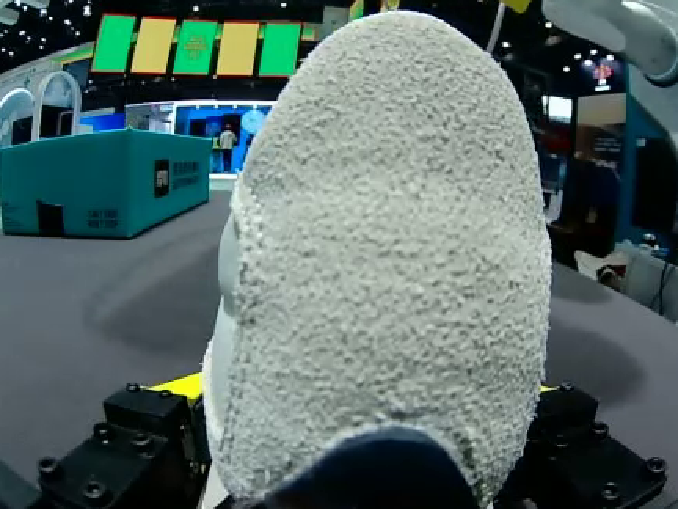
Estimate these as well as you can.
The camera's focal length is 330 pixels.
Tell me the distance from the camera to the point at [196, 217]. -> Depth: 0.52m.
What depth would a depth sensor at the camera report for the point at [437, 156]? -> Around 0.05m.
If I'm looking through this camera, how far away is the point at [240, 40]? -> It's about 4.68m away.
Where along the depth axis is the point at [115, 68], counting from the camera? -> 4.19m, roughly.
Tell me the distance from the camera to the point at [179, 16]. -> Its depth is about 4.22m.
Please report the distance between the lens and the point at [222, 60]. -> Maybe 4.73m.
How far are the point at [115, 68] and the point at [377, 30] from each other? -> That's roughly 6.60m.
